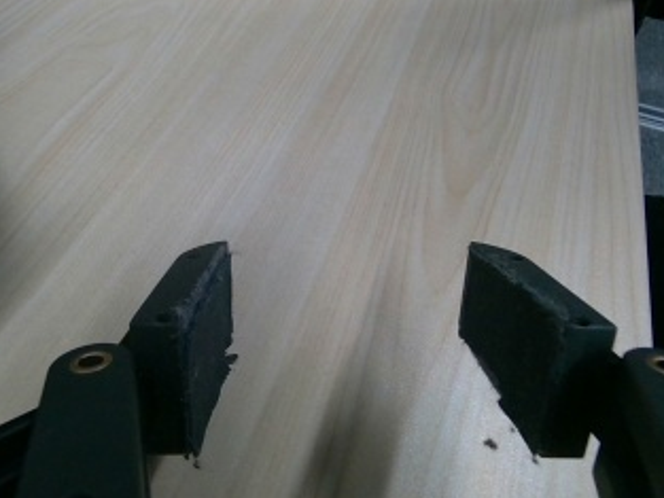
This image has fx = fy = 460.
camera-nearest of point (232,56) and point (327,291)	point (327,291)
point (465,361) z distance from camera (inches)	6
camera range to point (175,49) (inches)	8
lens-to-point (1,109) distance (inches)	7
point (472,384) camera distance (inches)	5
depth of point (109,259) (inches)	6
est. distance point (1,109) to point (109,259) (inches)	4
